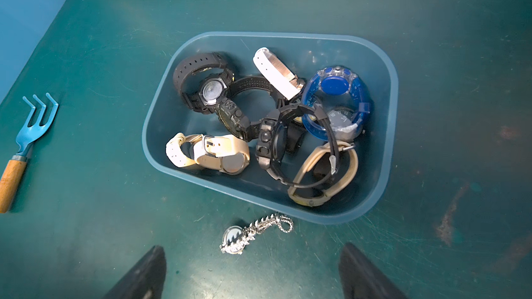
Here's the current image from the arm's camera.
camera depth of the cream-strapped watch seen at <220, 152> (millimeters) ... 216
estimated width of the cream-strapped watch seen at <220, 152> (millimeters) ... 35
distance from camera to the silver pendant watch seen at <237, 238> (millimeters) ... 230
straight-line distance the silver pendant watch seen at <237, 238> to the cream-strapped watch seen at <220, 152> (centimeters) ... 9.0
